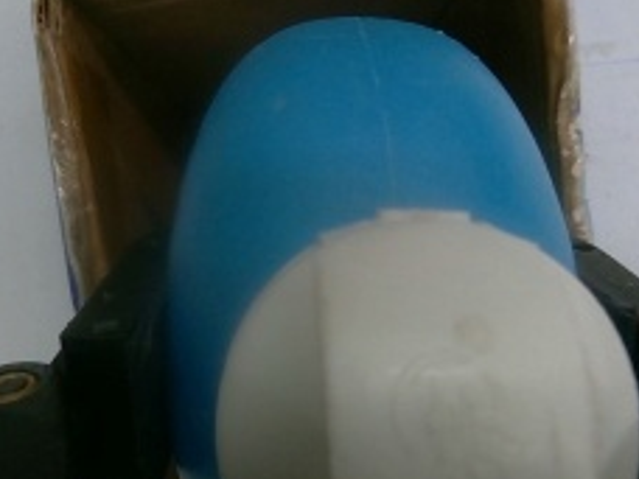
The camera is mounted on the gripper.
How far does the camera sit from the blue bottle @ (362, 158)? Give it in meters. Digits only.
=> 0.073
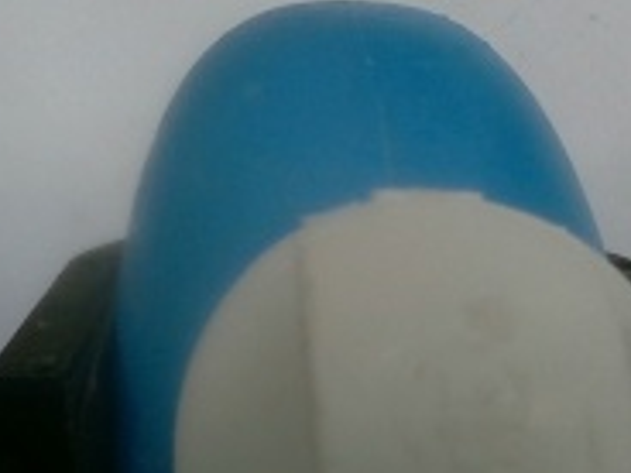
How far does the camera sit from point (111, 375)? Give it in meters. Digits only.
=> 0.080
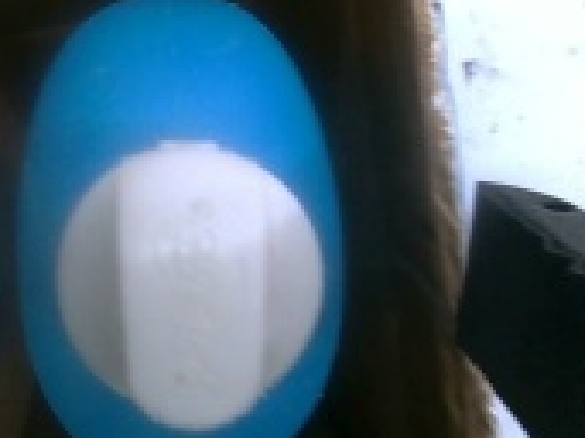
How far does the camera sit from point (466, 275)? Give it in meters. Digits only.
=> 0.103
